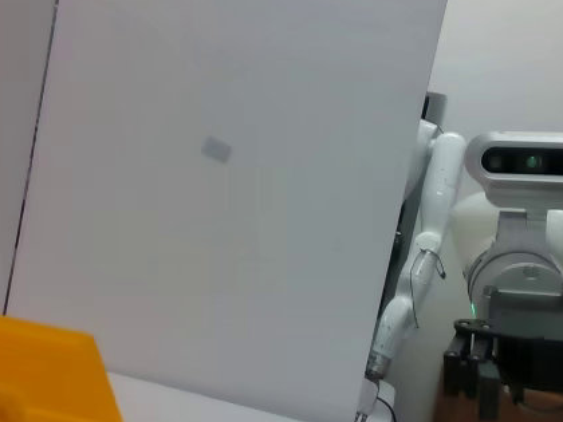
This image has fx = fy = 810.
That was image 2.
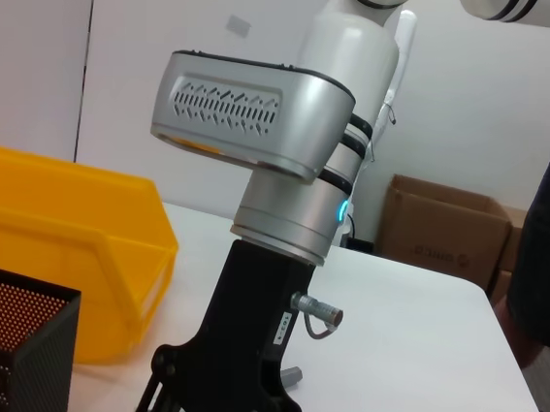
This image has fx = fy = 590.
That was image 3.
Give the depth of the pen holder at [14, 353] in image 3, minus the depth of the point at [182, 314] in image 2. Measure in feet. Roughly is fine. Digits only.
-2
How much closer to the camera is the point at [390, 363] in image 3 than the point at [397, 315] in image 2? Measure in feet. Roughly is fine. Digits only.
5
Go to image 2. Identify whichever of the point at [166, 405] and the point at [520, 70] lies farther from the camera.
point at [520, 70]
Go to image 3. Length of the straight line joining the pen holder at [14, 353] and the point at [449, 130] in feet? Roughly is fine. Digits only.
8
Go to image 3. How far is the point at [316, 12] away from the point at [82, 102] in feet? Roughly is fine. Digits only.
1
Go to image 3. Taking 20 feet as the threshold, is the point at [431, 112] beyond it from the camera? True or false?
false
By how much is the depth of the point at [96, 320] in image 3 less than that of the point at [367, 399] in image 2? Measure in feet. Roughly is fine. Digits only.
6
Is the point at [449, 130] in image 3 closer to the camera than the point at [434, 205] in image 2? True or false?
false
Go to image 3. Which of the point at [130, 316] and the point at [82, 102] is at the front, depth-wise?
point at [130, 316]
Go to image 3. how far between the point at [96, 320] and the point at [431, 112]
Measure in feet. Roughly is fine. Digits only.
8
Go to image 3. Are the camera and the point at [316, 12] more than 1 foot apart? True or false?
true
